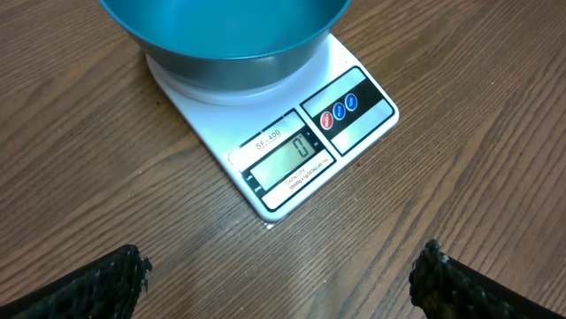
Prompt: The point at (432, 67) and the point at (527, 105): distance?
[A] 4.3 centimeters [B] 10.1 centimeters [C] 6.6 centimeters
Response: [B] 10.1 centimeters

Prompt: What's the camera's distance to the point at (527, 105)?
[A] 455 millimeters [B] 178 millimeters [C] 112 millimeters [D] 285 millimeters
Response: [D] 285 millimeters

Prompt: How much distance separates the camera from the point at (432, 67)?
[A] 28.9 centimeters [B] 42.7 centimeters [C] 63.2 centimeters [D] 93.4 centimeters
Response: [A] 28.9 centimeters

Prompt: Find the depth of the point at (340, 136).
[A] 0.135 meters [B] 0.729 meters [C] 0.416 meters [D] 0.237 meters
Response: [D] 0.237 meters

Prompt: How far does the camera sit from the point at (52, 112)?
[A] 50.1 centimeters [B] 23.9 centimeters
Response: [B] 23.9 centimeters

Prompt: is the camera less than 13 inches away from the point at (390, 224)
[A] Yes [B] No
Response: [A] Yes

